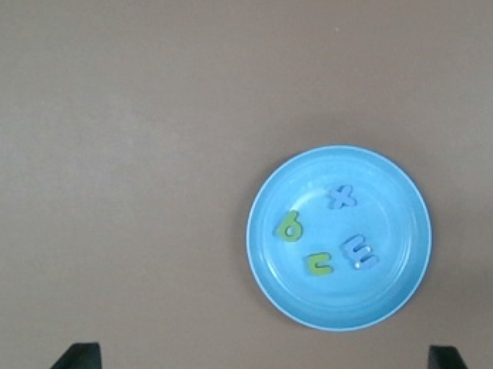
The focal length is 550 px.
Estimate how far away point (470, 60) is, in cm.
63.3
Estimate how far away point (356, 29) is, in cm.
62.9
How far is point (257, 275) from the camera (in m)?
0.592
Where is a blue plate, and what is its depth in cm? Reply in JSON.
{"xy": [393, 194], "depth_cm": 61.5}
